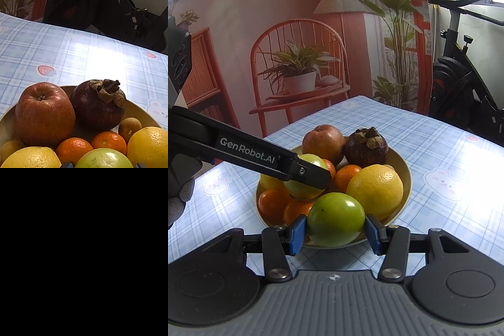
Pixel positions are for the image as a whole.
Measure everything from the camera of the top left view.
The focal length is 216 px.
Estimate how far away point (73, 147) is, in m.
0.183
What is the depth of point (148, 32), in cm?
96.4
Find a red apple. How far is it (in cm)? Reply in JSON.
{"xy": [45, 114], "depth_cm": 17.9}
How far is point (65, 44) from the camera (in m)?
0.368
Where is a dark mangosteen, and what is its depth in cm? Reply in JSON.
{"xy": [98, 105], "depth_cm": 21.4}
